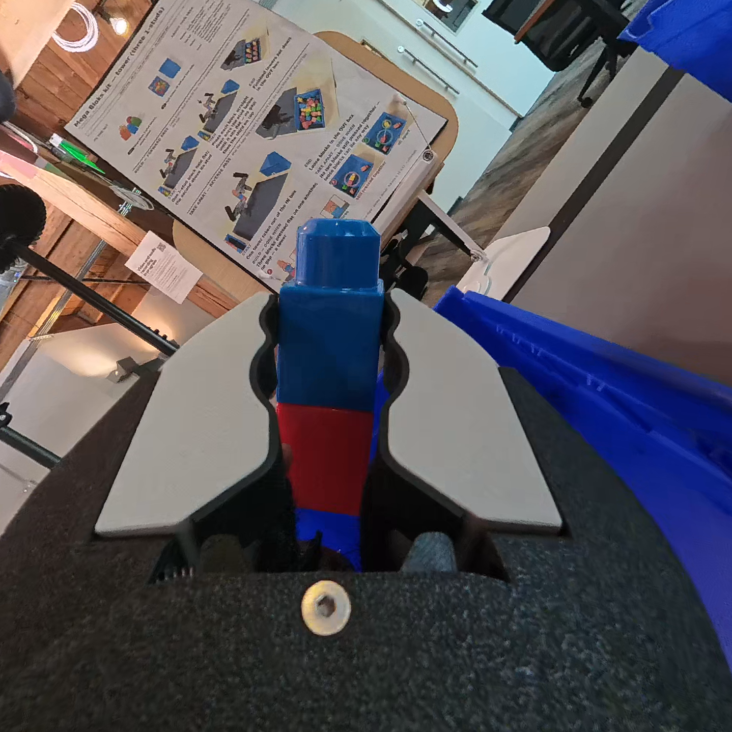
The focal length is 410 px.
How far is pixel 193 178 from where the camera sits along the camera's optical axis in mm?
480

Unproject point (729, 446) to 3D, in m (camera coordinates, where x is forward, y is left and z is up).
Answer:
(0.108, -0.084, -0.017)

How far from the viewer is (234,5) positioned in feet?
1.551

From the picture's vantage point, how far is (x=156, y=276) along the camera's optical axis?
8.232 ft

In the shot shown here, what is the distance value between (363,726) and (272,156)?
0.531 m

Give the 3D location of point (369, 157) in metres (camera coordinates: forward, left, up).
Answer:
(0.466, 0.000, 0.252)

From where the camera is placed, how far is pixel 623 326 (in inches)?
11.33

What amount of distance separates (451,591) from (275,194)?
49.7cm

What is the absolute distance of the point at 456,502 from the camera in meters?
0.070

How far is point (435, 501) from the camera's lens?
7.0cm

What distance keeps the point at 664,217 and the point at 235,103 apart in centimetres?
47.2

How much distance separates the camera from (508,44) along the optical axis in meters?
4.412

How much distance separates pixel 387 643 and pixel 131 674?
28 mm

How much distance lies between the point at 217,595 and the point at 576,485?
2.27 inches

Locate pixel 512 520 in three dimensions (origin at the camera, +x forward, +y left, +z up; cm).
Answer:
(6.8, -2.1, -2.3)

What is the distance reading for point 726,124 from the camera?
324mm

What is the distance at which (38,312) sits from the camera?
4.146 metres

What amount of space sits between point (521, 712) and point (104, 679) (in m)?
0.044
